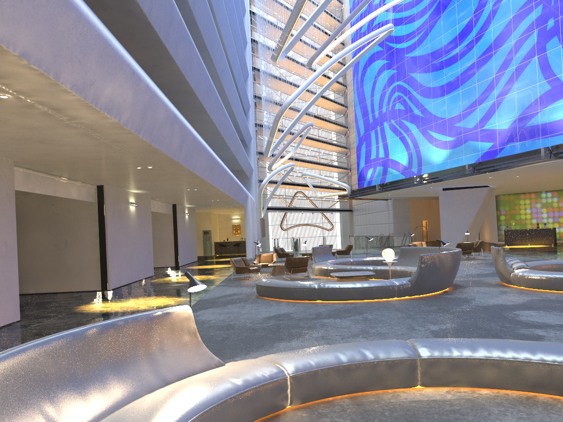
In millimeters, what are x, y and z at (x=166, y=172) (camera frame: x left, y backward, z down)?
(3241, -13710, -1544)

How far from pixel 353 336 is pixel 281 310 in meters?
2.91

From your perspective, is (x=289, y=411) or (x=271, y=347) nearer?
(x=289, y=411)

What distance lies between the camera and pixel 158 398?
368 centimetres

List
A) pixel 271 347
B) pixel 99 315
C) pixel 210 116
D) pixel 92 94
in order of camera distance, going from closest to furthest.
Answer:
pixel 92 94 < pixel 271 347 < pixel 99 315 < pixel 210 116

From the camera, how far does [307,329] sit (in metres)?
8.09

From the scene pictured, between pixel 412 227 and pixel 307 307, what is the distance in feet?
125

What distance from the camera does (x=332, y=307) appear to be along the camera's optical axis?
10.2 m

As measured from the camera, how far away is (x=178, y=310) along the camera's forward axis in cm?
448

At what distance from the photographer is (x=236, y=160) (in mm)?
33597

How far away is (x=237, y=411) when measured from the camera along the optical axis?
3.93m

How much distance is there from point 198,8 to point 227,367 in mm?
13908

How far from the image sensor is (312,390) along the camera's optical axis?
4507 mm

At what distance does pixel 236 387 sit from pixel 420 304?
22.8 feet

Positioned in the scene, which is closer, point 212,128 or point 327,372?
point 327,372

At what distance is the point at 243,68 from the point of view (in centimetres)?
3627

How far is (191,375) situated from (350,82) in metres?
58.3

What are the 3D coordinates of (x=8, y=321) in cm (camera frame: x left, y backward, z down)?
(559, -998, 192)

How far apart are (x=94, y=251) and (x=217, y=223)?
27246 mm

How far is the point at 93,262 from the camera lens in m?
15.8

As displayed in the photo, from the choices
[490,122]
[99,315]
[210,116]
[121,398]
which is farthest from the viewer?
[490,122]

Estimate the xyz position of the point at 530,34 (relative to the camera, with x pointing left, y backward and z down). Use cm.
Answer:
(-1193, -2331, -925)

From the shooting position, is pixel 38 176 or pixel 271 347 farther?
pixel 38 176
